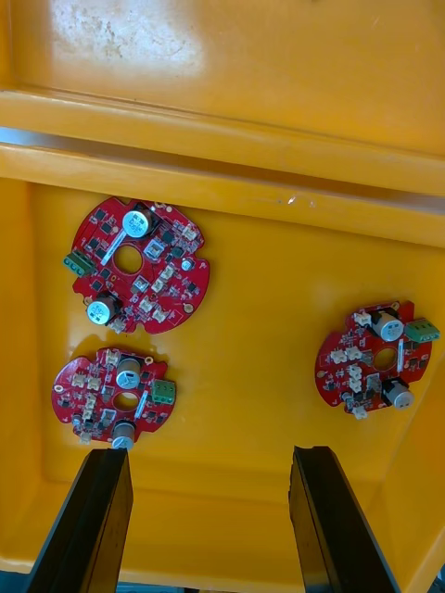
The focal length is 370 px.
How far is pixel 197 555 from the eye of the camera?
29.1cm

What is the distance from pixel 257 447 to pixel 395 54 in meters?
0.294

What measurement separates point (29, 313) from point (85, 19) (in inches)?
7.14

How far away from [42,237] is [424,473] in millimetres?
327

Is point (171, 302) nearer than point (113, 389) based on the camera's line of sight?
Yes

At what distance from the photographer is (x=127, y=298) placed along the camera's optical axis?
0.242 meters

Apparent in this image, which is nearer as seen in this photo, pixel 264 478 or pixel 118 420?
pixel 118 420

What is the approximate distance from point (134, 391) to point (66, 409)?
0.175ft

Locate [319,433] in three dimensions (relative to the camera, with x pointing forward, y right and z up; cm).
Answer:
(30.2, 8.8, -12.1)

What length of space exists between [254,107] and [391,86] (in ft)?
0.255

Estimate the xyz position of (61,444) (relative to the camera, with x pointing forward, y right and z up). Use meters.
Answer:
(0.310, -0.130, -0.135)

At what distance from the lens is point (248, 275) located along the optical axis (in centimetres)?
24.6

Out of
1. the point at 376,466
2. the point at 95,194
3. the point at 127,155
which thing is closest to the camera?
the point at 127,155

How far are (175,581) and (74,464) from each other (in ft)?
0.408

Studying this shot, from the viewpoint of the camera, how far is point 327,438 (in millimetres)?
305

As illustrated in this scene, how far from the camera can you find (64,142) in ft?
0.526

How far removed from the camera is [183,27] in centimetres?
19.3

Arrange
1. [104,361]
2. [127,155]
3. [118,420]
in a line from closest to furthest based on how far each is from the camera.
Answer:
[127,155]
[104,361]
[118,420]

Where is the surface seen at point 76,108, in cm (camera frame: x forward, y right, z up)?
(15.0, -5.7, 7.4)

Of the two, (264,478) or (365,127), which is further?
(264,478)

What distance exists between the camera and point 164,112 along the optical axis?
202mm

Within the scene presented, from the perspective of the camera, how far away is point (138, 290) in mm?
238

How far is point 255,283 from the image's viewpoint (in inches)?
9.77
